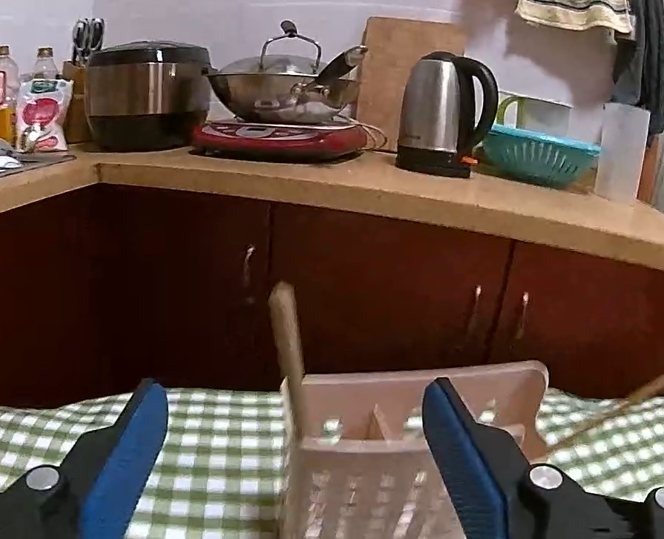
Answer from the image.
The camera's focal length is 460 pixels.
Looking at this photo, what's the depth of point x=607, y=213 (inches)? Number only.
28
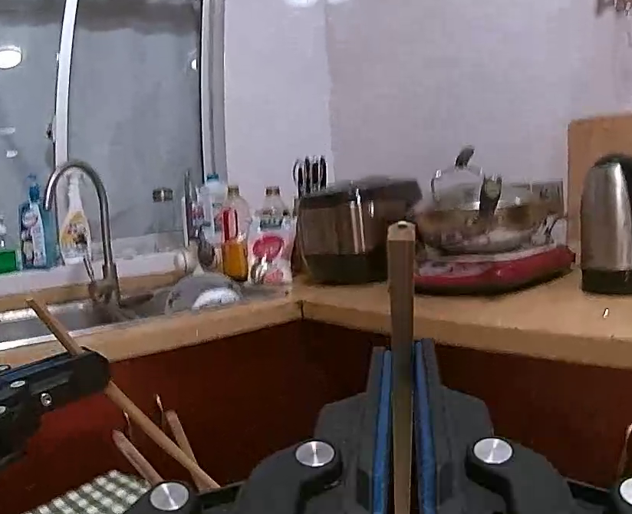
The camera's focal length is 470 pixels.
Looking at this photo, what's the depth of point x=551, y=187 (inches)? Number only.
42
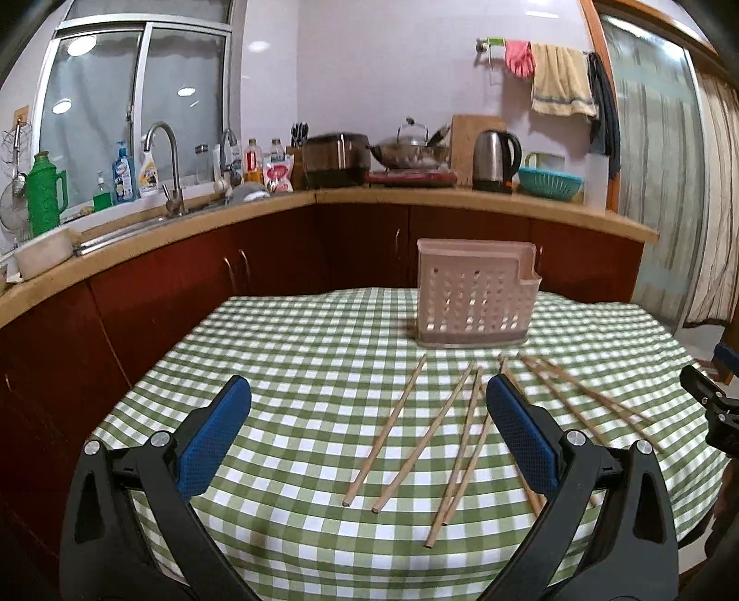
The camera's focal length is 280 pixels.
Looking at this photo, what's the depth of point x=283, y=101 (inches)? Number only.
53
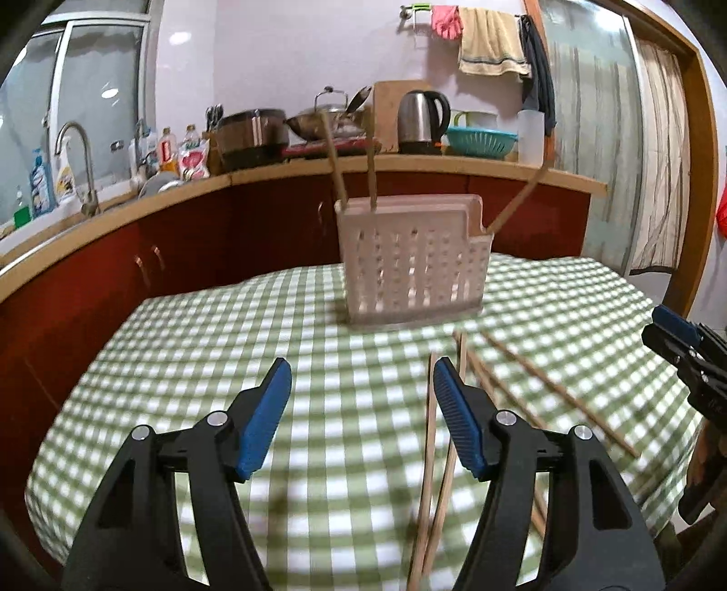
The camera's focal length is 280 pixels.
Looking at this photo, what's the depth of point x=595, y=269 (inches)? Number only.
18
